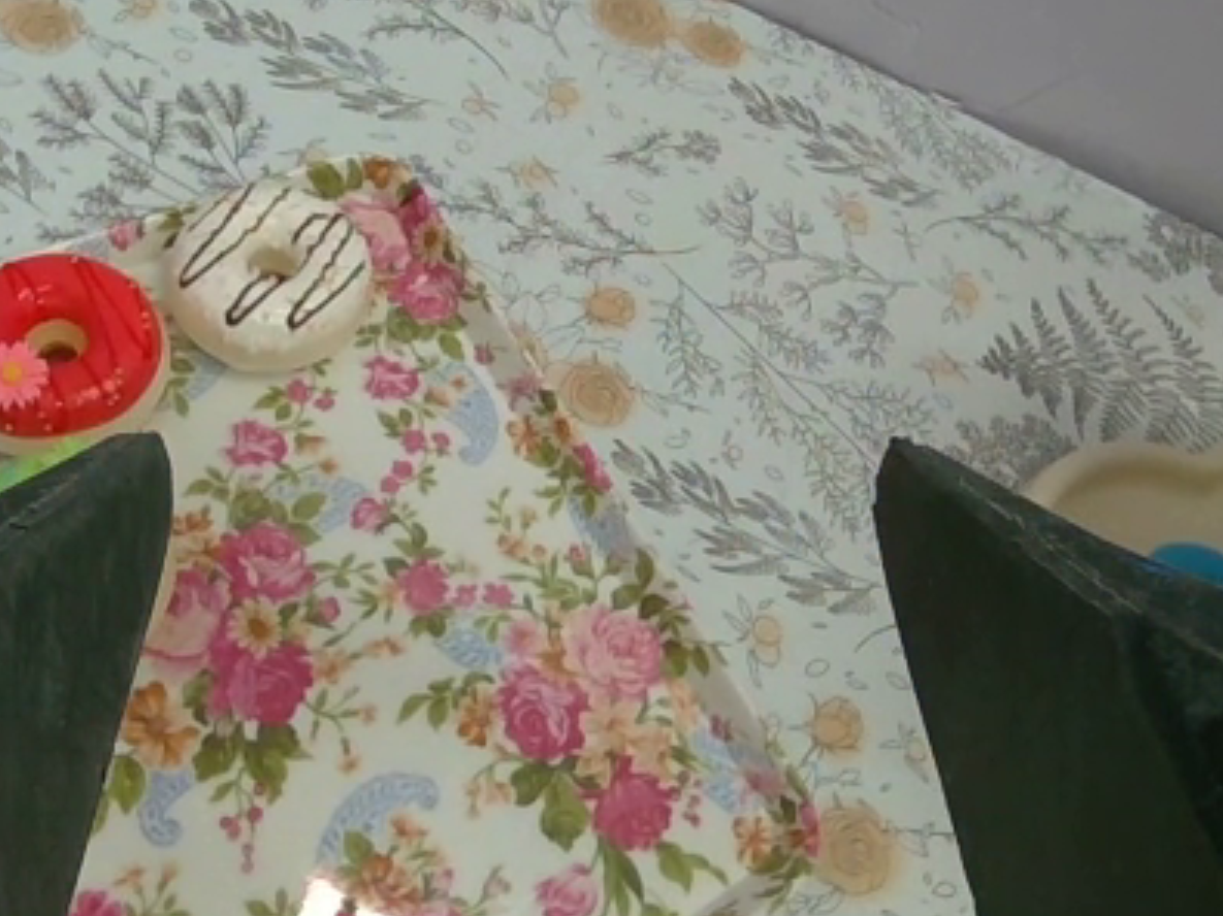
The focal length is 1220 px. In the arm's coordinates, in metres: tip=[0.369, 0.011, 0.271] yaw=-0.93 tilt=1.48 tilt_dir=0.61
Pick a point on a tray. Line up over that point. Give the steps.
Tray: at (441, 759)
Going straight down, the gripper lands at: (287, 852)
Gap right in the picture ≈ 0.042 m
Gap up in the picture ≈ 0.028 m
Picture right, in the arm's axes = (cos(yaw), sin(yaw)) = (cos(-0.93), sin(-0.93)) = (0.598, -0.802)
Picture up, in the arm's axes = (-sin(yaw), cos(yaw)) = (0.802, 0.598)
Move = gap right × picture right + gap up × picture up = 0.042 × (0.598, -0.802) + 0.028 × (0.802, 0.598) = (0.048, -0.017) m
Target = tip + move = (0.369, 0.011) + (0.048, -0.017) = (0.417, -0.006) m
Distance to move = √(0.048² + (-0.017)²) = 0.051 m
Lined up before moving (within 0.02 m)? 0.051 ≥ 0.02, so no
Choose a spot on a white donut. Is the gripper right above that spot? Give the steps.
White donut: at (267, 267)
Going straight down, the gripper lands at: (287, 852)
Gap right in the picture ≈ -0.031 m
Gap up in the picture ≈ 0.178 m
Picture right, in the arm's axes = (cos(yaw), sin(yaw)) = (cos(-0.93), sin(-0.93)) = (0.598, -0.802)
Picture up, in the arm's axes = (-sin(yaw), cos(yaw)) = (0.802, 0.598)
Move = gap right × picture right + gap up × picture up = -0.031 × (0.598, -0.802) + 0.178 × (0.802, 0.598) = (0.124, 0.131) m
Target = tip + move = (0.369, 0.011) + (0.124, 0.131) = (0.493, 0.142) m
Distance to move = √(0.124² + 0.131²) = 0.180 m
Lined up (within 0.02 m)? 0.180 ≥ 0.02, so no
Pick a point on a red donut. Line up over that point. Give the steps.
Red donut: at (54, 351)
Going straight down, the gripper lands at: (287, 852)
Gap right in the picture ≈ -0.091 m
Gap up in the picture ≈ 0.134 m
Picture right, in the arm's axes = (cos(yaw), sin(yaw)) = (cos(-0.93), sin(-0.93)) = (0.598, -0.802)
Picture up, in the arm's axes = (-sin(yaw), cos(yaw)) = (0.802, 0.598)
Move = gap right × picture right + gap up × picture up = -0.091 × (0.598, -0.802) + 0.134 × (0.802, 0.598) = (0.053, 0.153) m
Target = tip + move = (0.369, 0.011) + (0.053, 0.153) = (0.422, 0.164) m
Distance to move = √(0.053² + 0.153²) = 0.162 m
Lined up before moving (within 0.02 m)? 0.162 ≥ 0.02, so no
